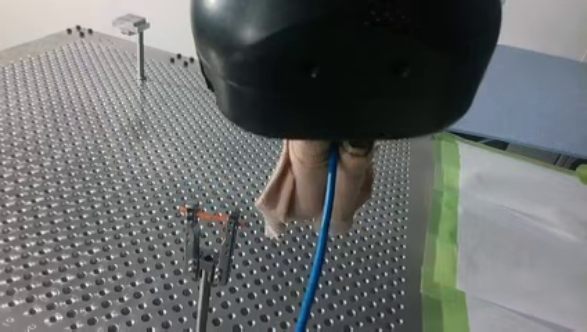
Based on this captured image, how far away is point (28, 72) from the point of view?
0.72m

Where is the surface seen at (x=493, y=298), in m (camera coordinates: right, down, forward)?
(0.226, 0.138, 0.489)

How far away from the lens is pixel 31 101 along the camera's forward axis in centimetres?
64.7

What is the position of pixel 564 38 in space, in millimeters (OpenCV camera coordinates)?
(766, -407, 1212)

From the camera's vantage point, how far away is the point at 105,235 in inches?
17.82

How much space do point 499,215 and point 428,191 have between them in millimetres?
112

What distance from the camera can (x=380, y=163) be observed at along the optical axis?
69.7 cm

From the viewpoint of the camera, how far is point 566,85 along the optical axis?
106.0 cm

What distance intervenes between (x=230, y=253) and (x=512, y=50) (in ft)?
3.92

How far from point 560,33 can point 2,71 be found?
53.88 inches

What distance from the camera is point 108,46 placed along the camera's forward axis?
0.89 m

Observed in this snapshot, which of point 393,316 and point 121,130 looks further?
point 121,130

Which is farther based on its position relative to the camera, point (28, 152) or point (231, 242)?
point (28, 152)

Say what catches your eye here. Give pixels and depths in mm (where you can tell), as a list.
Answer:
- clip post (206, 260): 292 mm
- blue cable (320, 241)

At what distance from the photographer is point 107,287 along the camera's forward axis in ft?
1.31

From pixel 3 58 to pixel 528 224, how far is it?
3.040ft

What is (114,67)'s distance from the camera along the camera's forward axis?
80.9cm

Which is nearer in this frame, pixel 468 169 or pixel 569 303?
pixel 569 303
